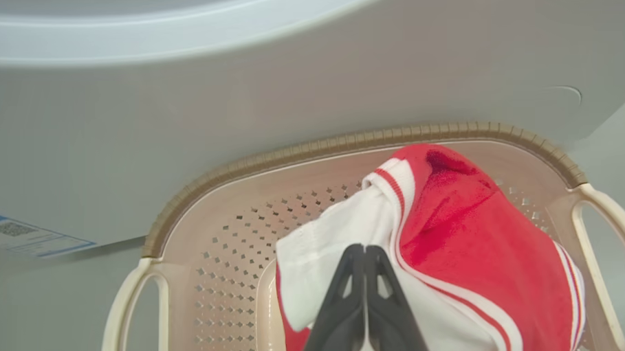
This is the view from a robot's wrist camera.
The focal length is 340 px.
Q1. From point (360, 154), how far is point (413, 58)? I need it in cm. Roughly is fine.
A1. 7 centimeters

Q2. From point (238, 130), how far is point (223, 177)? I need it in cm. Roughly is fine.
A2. 4 centimeters

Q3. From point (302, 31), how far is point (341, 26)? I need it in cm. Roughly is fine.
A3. 2 centimeters

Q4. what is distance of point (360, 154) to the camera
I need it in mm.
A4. 219 millimeters

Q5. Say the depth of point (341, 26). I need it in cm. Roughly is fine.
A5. 16 centimeters

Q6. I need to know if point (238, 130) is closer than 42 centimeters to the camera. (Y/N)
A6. Y

